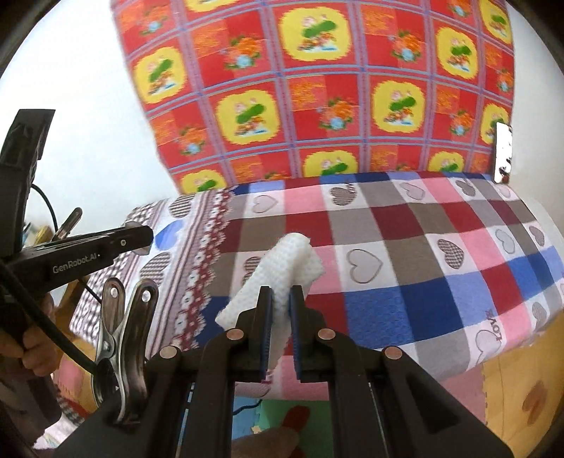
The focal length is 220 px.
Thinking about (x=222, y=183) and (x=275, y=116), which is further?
(x=222, y=183)

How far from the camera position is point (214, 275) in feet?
1.039

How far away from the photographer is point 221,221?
40.2 centimetres

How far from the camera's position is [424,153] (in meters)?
0.384

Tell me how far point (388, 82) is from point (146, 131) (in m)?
0.510

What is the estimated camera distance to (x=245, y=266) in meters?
0.319

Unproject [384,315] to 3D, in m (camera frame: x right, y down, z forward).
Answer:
(0.121, 0.094, 0.226)

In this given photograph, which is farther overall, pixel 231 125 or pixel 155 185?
pixel 155 185

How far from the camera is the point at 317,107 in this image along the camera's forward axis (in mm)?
348

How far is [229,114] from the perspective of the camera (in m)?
0.359

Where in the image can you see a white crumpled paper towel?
(282,268)

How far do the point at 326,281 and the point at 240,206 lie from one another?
0.769ft

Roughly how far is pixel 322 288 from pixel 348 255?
6.4 cm

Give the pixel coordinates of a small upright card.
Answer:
[502, 152]

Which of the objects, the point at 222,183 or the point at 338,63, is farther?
the point at 222,183

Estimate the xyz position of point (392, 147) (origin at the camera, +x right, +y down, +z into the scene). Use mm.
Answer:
(232, -187, 390)

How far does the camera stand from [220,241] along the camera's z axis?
14.38 inches

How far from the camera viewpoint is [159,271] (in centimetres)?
34.1

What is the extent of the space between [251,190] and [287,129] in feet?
0.491
